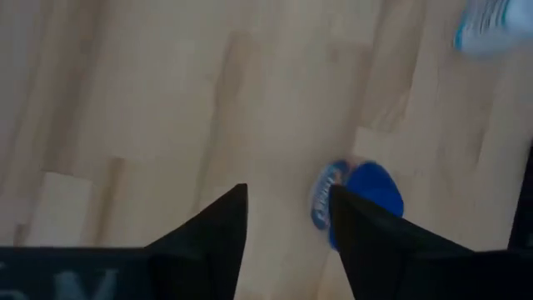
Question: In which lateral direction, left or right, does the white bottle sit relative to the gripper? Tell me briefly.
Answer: Right, judging by the image.

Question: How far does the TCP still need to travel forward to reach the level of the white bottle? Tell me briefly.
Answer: About 15.7cm along the axis.

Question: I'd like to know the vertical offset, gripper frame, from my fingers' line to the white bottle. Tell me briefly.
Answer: Offset is 8.3cm up.

